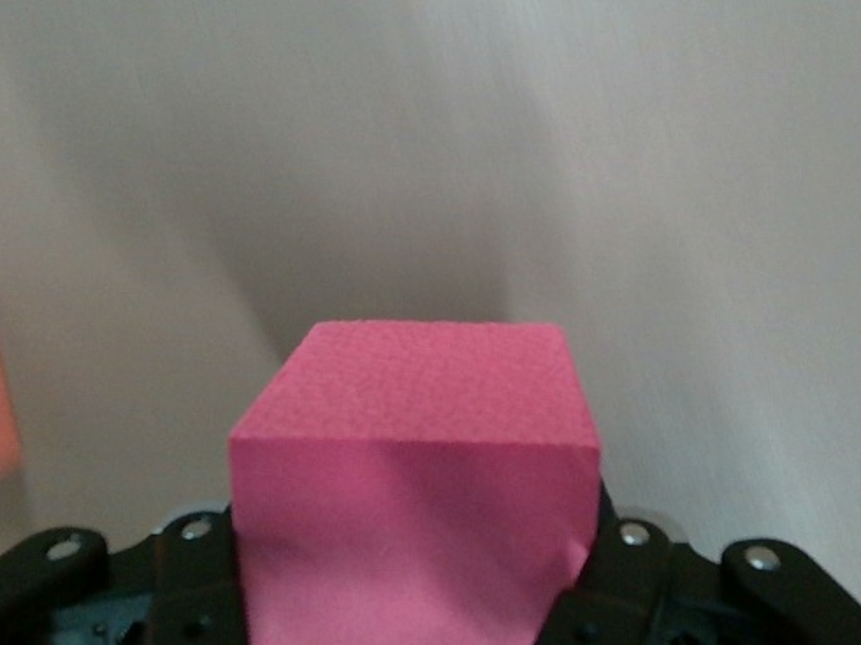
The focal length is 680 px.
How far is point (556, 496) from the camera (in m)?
0.109
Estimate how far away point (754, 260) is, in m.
0.193
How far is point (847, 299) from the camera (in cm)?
19.3
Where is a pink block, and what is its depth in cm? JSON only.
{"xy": [413, 463], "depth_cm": 10.8}
